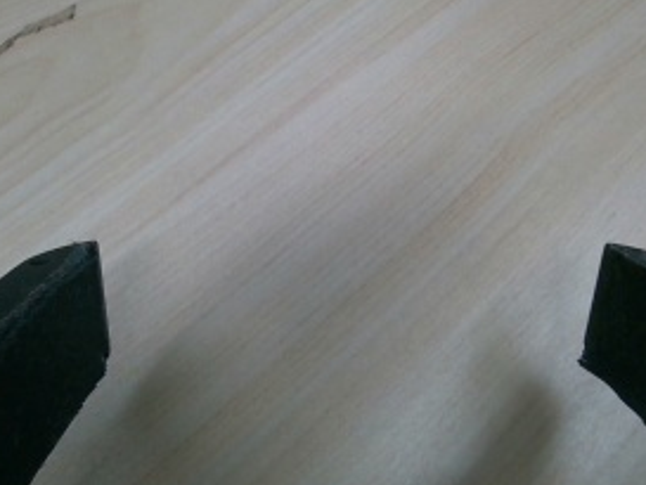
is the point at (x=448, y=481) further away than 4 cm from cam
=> Yes.
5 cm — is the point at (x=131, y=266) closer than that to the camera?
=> No.
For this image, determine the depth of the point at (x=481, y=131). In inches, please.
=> 5.6 in.
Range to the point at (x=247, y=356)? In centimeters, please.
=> 11.4 cm.
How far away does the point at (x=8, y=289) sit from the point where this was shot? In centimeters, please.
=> 7.0 cm.
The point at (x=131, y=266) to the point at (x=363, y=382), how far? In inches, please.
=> 2.4 in.
